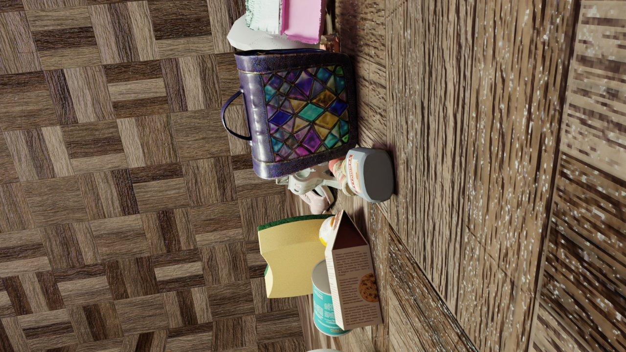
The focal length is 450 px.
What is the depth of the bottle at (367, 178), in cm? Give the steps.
Edges: (370, 148), (370, 202)
Real span ~ 8.1 cm
Span in the image = 202 - 148 = 54 px
Distance = focal length * real span / span in the image = 450 * 8.1 / 54 = 67.5 cm
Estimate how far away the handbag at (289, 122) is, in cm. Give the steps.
Edges: (220, 113), (357, 113)
Real span ~ 23.7 cm
Span in the image = 357 - 220 = 137 px
Distance = focal length * real span / span in the image = 450 * 23.7 / 137 = 77.8 cm
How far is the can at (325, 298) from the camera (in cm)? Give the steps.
Edges: (316, 263), (341, 335)
Real span ~ 16.1 cm
Span in the image = sqrt((341 - 316)**2 + (335 - 263)**2) = 76 px
Distance = focal length * real span / span in the image = 450 * 16.1 / 76 = 95.3 cm
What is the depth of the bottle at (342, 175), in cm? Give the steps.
Edges: (337, 158), (348, 196)
Real span ~ 7.2 cm
Span in the image = sqrt((348 - 337)**2 + (196 - 158)**2) = 40 px
Distance = focal length * real span / span in the image = 450 * 7.2 / 40 = 81.0 cm
